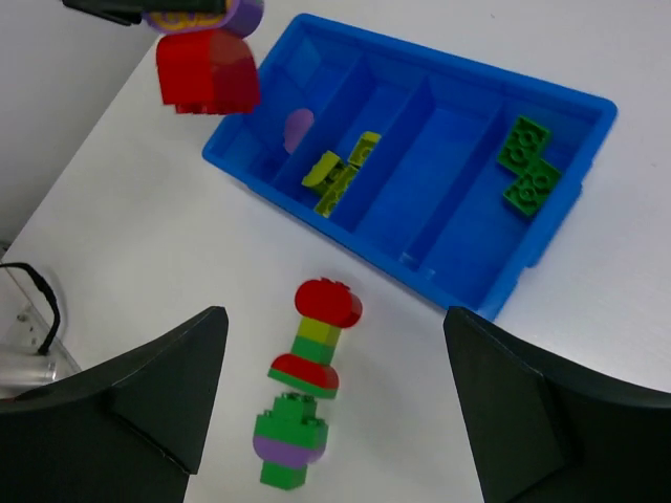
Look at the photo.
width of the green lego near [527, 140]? 3.3 cm
